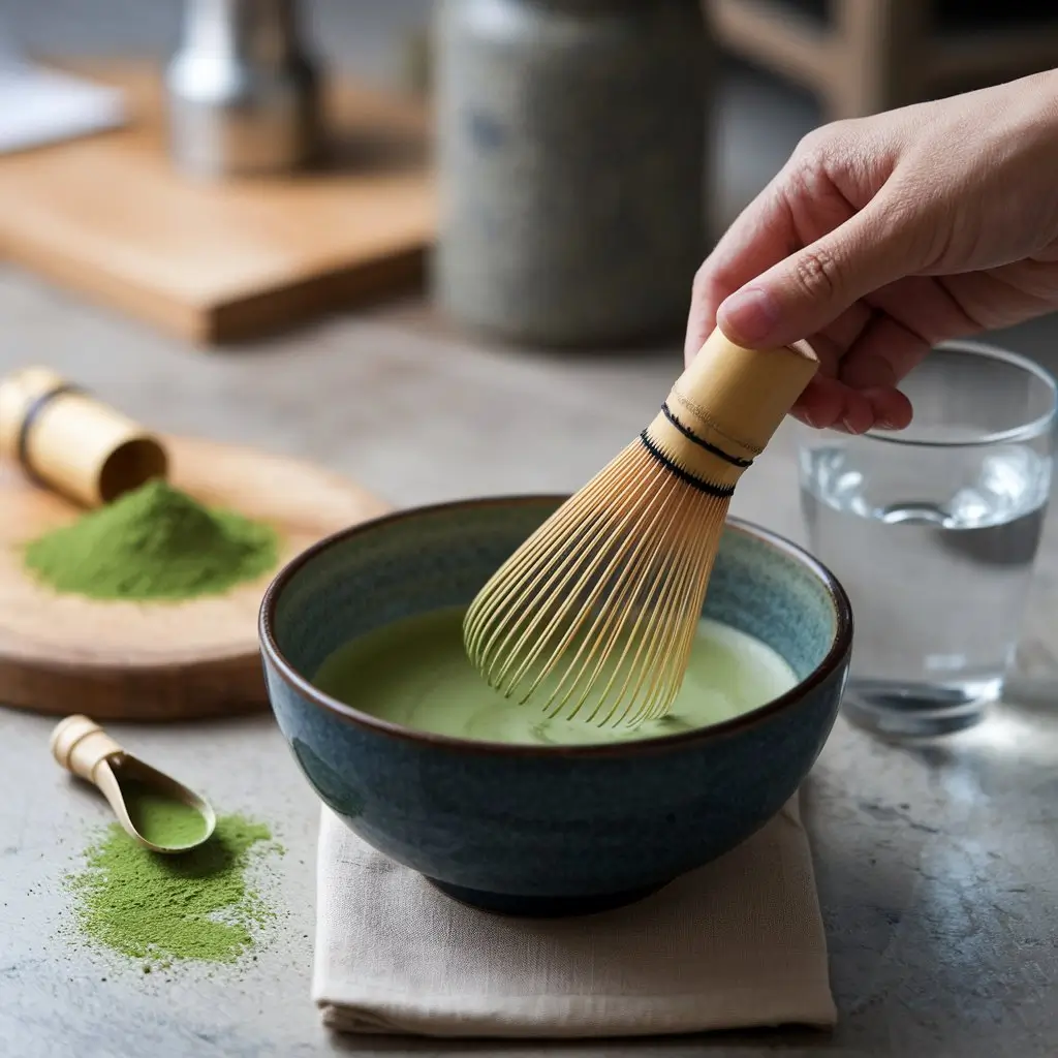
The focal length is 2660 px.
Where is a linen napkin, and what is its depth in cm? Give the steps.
Pixel: (574, 962)
Endpoints: (316, 954), (825, 944)
Apparent span = sqrt((825 - 316)^2 + (954 - 944)^2) = 509 px
Real span: about 11.3 cm
Distance = focal length * real span / apparent span = 2660 * 11.3 / 509 = 59.1 cm
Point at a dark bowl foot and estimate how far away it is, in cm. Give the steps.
Pixel: (542, 901)
Endpoints: (427, 880), (663, 887)
Apparent span = sqrt((663 - 427)^2 + (887 - 880)^2) = 236 px
Real span: about 5.3 cm
Distance = focal length * real span / apparent span = 2660 * 5.3 / 236 = 59.7 cm
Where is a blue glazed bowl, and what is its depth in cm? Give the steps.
Pixel: (535, 788)
Endpoints: (269, 691), (819, 750)
Apparent span = sqrt((819 - 269)^2 + (750 - 691)^2) = 553 px
Real span: about 11.9 cm
Distance = focal length * real span / apparent span = 2660 * 11.9 / 553 = 57.2 cm
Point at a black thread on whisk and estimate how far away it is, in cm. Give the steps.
Pixel: (704, 442)
Endpoints: (661, 410), (751, 466)
Apparent span = sqrt((751 - 661)^2 + (466 - 410)^2) = 106 px
Real span: about 2.4 cm
Distance = focal length * real span / apparent span = 2660 * 2.4 / 106 = 60.2 cm
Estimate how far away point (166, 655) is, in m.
0.711
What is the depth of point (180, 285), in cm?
100.9
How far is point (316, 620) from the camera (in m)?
0.640
